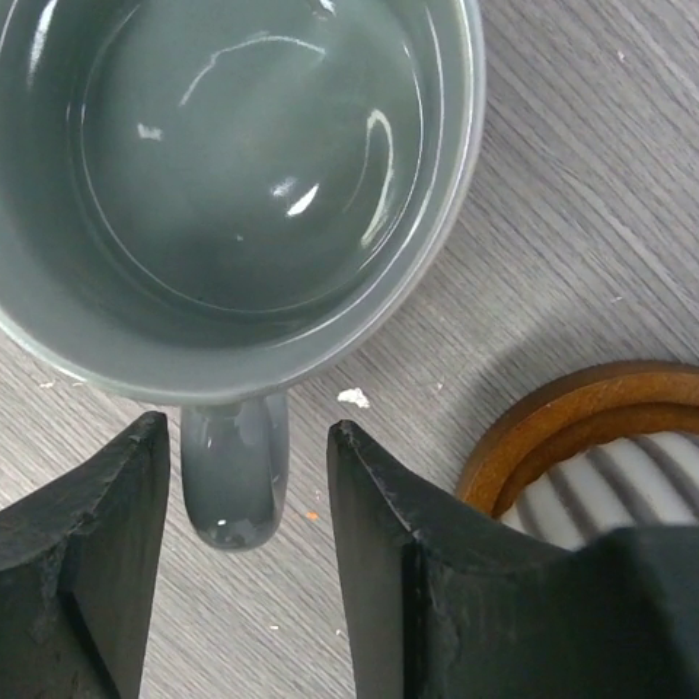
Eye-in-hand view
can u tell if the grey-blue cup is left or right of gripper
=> Left
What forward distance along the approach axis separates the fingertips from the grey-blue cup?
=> 6.5 centimeters
